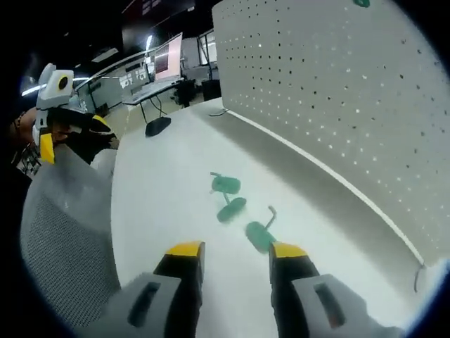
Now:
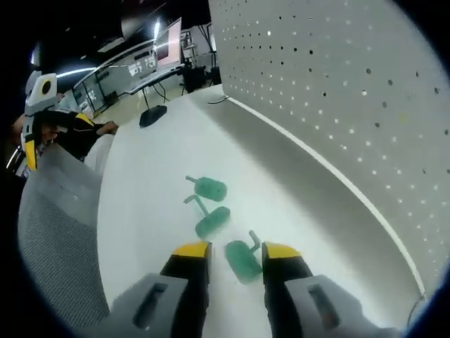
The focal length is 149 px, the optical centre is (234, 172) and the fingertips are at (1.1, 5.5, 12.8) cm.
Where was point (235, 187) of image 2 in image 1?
[247, 183]
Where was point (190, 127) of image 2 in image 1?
[197, 137]
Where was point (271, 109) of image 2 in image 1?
[269, 120]
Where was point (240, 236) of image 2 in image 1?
[257, 218]
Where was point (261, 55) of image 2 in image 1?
[260, 67]
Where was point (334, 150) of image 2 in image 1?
[332, 156]
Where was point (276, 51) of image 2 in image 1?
[275, 62]
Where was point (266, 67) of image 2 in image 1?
[265, 79]
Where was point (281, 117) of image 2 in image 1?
[279, 127]
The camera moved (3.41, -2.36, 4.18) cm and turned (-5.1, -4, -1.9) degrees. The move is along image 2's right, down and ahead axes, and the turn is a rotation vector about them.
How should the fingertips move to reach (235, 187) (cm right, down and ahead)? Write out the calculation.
Same point in image 1: (247, 183)
Lens distortion: small
Corrected for the turn = (247, 183) rotated by (5.1, 4, 1.9) degrees = (257, 170)
Shift in x = 257 − 235 = 22 px
Pixels from centre = 257 − 234 = 23 px
Depth = (focal length × move right − pixels from centre × move ahead) / shift = (149 × 3.41 − 23 × 4.18) / 22 = (508.09 − 96.14) / 22 = 411.95 / 22 = 18.7 cm
Right of the camera = (x − centre x) × depth / focal length = (235 − 234) × 18.7 / 149 = 0.1 cm
Down from the camera = (y − centre y) × depth / focal length = (187 − 172) × 18.7 / 149 = 1.9 cm
From the fingertips = (right, down, depth) − fingertips = (0.1, 1.9, 18.7) − (1.1, 5.5, 12.8) = (-1.0, -3.6, 5.9) cm
Between the fingers? no
